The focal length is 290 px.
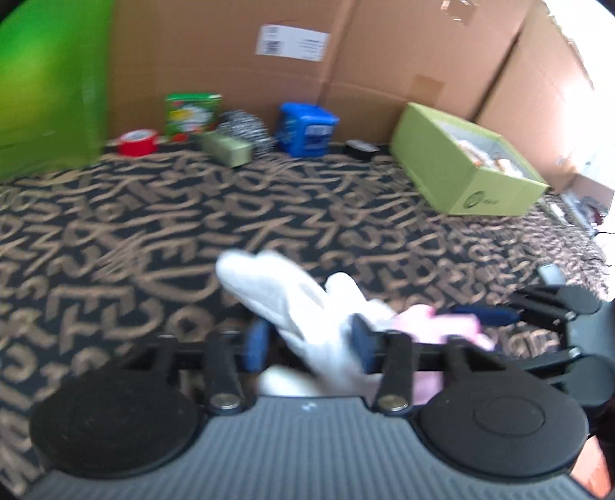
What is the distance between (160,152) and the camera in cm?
27.9

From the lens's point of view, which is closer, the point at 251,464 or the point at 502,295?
the point at 251,464

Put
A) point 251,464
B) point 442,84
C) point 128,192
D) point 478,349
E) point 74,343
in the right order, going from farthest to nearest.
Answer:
point 442,84 → point 128,192 → point 74,343 → point 478,349 → point 251,464

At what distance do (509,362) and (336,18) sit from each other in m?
0.363

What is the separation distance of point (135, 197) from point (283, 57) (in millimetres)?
230

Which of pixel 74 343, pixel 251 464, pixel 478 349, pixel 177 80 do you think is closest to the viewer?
pixel 251 464

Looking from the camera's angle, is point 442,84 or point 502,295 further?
point 442,84

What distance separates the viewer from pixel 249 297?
149mm

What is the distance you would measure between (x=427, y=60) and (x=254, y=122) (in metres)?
0.276

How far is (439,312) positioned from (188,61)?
0.368 meters

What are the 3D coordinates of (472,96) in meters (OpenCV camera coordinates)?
(0.302, -0.284, 0.408)

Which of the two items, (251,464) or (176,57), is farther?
(176,57)

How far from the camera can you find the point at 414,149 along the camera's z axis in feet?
1.253

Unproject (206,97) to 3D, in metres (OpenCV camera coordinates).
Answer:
(-0.117, -0.175, 0.279)

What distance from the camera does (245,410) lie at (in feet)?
0.188

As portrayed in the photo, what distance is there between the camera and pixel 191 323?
16.9 centimetres

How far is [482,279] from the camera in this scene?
285 mm

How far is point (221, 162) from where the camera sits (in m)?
0.290

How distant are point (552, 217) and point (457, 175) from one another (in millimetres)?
532

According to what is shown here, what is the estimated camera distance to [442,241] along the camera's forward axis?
0.309 m

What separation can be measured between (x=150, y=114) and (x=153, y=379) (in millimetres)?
332

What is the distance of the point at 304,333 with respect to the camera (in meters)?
0.137

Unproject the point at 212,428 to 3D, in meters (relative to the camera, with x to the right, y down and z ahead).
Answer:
(-0.020, 0.037, 0.048)
